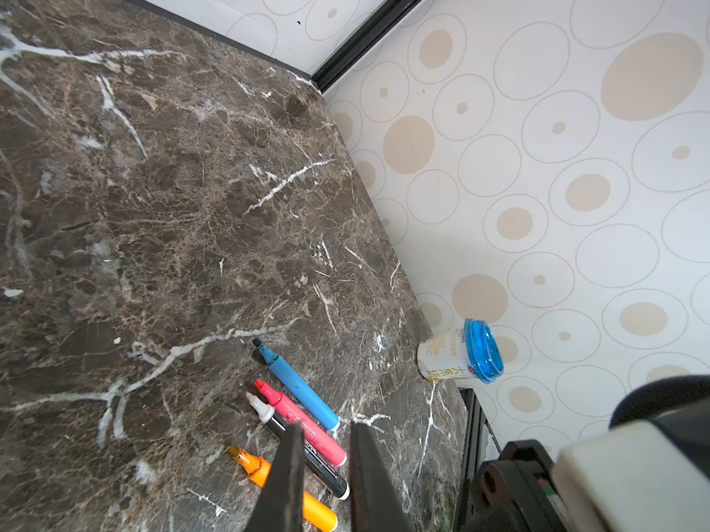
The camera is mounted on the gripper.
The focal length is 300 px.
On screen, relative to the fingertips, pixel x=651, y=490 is lower.
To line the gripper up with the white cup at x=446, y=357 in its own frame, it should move 7.6 inches to the right and 9.7 inches down.
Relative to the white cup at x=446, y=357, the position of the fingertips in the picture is lower.
